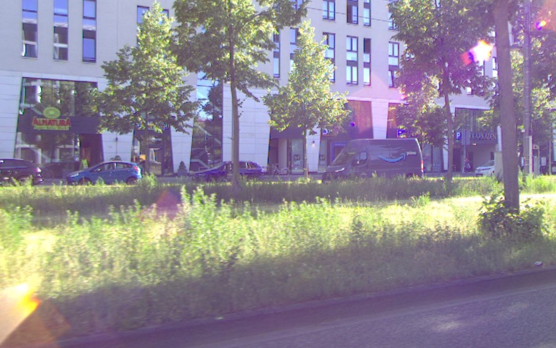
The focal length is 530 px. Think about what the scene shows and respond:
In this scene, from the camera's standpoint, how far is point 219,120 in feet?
146

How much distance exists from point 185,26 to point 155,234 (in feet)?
42.2

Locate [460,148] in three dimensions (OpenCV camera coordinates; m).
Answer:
(21.16, -2.79, 60.26)

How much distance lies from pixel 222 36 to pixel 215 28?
1.64 ft

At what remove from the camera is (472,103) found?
58.6 m

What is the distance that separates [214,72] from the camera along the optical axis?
54.8 ft

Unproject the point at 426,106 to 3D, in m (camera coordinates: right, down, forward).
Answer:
(10.57, -4.62, 37.05)

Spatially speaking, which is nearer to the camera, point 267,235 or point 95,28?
point 267,235

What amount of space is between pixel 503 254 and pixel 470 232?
4.60 ft

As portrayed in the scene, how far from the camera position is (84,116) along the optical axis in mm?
39377

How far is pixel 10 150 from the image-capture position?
3713cm

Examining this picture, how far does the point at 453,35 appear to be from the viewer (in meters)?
20.1

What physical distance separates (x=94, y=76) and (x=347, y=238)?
36.4 meters

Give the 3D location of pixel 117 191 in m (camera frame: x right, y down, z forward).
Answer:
(-4.55, 0.46, 15.18)

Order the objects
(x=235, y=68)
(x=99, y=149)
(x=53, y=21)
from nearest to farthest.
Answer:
(x=235, y=68), (x=53, y=21), (x=99, y=149)

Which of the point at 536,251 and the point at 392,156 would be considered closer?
the point at 536,251

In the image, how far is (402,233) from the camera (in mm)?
6884

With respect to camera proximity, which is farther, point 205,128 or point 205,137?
point 205,137

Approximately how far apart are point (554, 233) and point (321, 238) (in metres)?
3.77

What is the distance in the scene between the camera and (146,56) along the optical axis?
27.0 m

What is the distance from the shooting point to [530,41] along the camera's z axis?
98.5 ft

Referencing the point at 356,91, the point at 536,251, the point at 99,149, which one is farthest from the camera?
the point at 356,91

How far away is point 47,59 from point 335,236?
118ft
